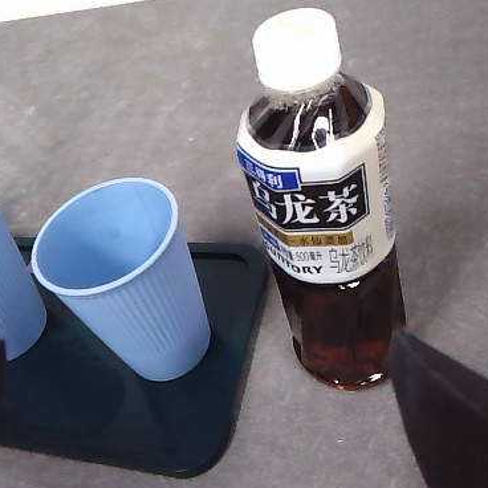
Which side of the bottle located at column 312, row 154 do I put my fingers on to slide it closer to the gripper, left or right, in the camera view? right
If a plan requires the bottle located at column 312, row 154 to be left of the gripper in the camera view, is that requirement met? no
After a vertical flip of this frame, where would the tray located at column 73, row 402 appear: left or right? left
